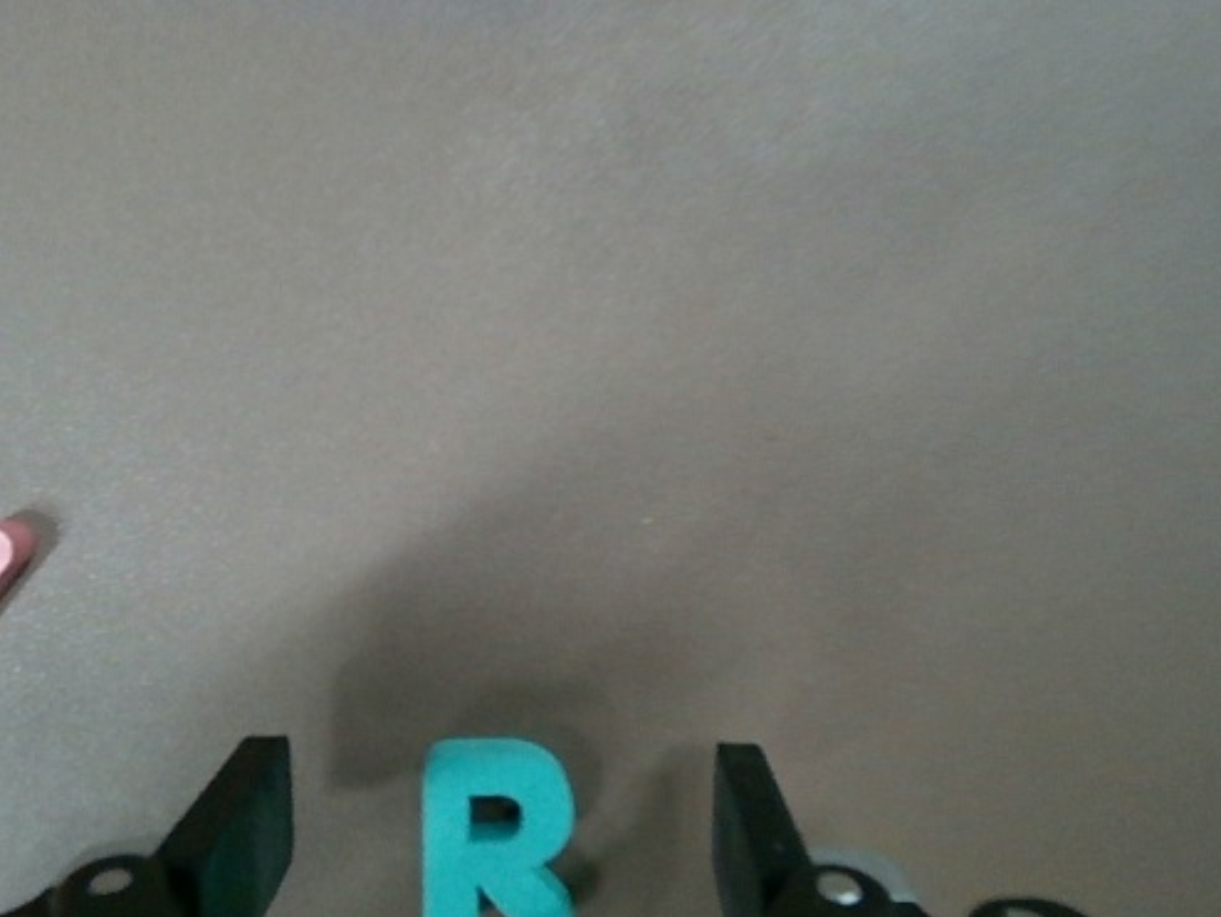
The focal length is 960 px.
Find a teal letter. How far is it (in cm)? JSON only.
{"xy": [495, 861], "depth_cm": 15.9}
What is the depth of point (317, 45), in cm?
15.6
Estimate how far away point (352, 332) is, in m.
0.159
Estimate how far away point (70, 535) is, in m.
0.157
